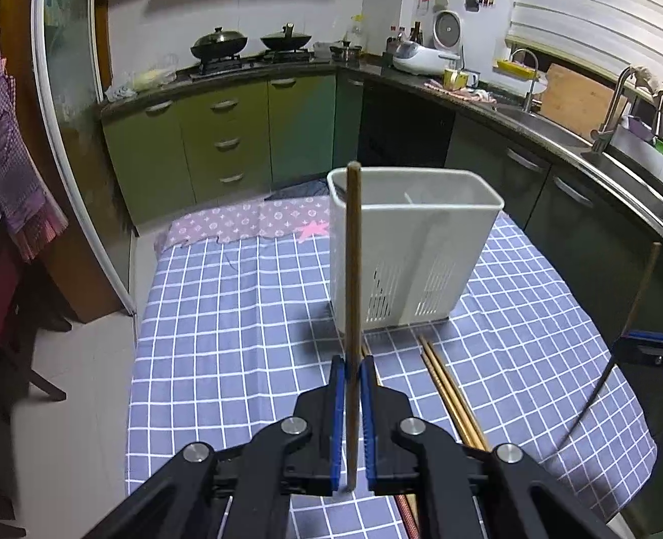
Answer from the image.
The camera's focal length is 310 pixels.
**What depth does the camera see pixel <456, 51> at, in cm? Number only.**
127

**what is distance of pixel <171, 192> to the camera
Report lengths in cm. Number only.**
156

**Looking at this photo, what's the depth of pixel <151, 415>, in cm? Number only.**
25

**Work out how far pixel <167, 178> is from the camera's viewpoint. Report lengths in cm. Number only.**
148

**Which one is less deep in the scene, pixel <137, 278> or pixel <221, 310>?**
pixel <221, 310>

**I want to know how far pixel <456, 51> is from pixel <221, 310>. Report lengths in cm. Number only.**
171

